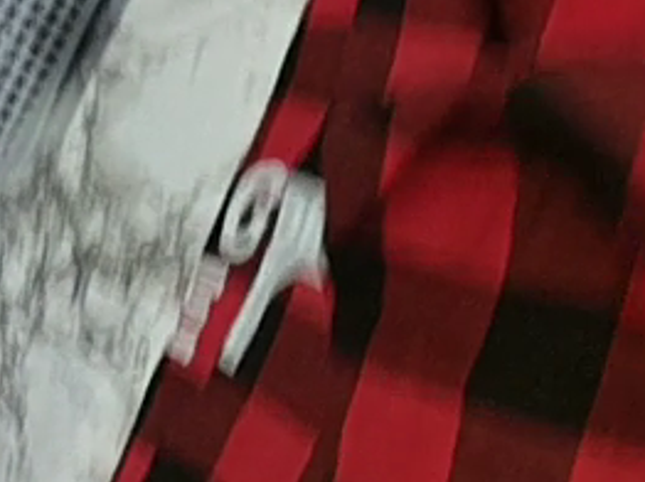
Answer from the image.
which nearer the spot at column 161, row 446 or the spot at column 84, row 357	The spot at column 161, row 446.
